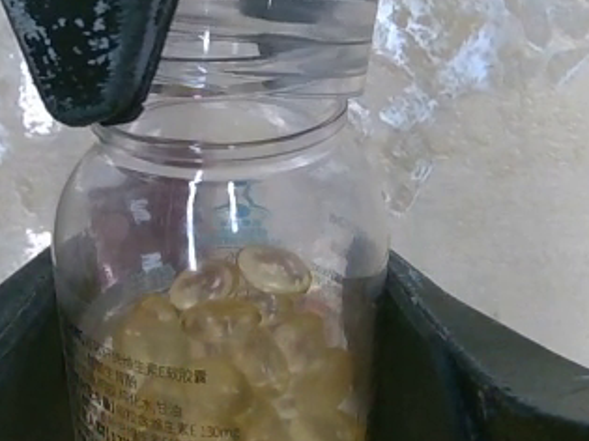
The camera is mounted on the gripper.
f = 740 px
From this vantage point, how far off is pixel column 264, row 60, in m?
Approx. 0.085 m
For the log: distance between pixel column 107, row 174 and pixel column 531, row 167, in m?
Approx. 0.218 m
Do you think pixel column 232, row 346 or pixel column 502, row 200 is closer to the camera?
Pixel column 232, row 346
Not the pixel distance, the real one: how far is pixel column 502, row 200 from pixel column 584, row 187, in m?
Approx. 0.032 m
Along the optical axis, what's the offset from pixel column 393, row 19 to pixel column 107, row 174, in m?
Approx. -0.187 m
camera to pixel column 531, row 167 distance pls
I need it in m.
Approx. 0.282 m
